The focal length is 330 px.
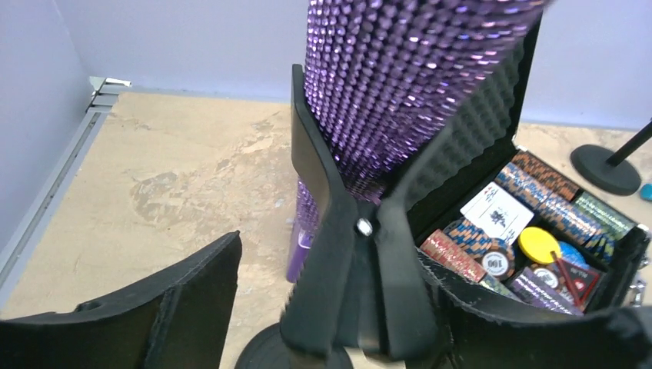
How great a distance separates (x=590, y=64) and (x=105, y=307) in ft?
2.507

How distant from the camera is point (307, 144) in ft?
0.305

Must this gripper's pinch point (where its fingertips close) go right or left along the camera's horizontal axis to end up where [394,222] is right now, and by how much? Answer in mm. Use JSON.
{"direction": "right", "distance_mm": 23}

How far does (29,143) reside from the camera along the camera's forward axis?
399 mm

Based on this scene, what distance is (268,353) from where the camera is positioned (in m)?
0.292

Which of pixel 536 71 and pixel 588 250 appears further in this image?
pixel 536 71

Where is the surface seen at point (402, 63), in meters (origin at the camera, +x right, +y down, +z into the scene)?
(0.014, -0.025, 0.065)

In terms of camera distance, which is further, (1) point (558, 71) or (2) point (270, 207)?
(1) point (558, 71)

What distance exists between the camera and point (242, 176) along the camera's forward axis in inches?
17.25

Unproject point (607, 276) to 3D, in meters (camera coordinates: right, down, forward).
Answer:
(0.332, 0.107, 0.392)

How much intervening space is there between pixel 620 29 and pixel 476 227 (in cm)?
45.5

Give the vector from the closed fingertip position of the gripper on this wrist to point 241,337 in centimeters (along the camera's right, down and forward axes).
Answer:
(-7.8, 11.9, 16.4)

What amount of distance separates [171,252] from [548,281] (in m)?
0.432

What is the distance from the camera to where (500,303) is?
0.075m

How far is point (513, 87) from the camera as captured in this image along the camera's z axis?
47.1 cm

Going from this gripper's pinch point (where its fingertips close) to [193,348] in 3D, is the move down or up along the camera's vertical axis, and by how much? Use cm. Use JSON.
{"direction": "down", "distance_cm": 2.2}

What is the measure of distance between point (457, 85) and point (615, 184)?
0.632m

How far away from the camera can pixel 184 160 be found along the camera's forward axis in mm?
440

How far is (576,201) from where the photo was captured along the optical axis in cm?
44.5

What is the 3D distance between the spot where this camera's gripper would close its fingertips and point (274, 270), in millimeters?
229

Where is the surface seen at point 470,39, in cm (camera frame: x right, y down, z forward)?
(2.5, -2.6, 5.8)

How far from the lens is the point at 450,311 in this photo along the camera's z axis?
7.3cm

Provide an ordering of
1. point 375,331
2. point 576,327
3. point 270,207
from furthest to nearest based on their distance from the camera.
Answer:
point 270,207
point 375,331
point 576,327

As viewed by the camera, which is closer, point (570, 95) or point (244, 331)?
point (244, 331)

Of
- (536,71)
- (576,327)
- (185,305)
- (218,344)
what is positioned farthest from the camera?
(536,71)

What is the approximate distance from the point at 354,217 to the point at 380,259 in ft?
0.037

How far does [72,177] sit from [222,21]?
0.948 ft
